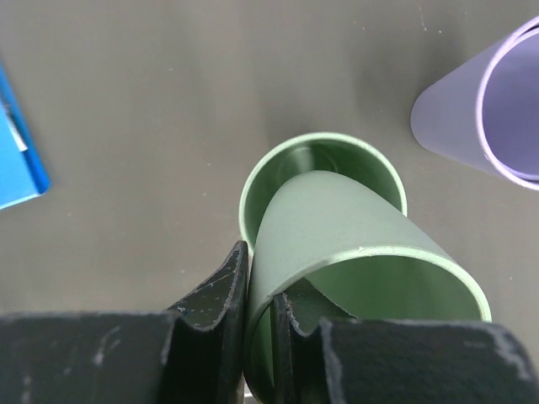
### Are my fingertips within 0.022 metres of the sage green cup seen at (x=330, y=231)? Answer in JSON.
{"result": false}

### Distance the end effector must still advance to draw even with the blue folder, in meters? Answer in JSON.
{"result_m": 0.13}

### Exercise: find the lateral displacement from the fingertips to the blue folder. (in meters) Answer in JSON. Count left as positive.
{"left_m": 0.22}

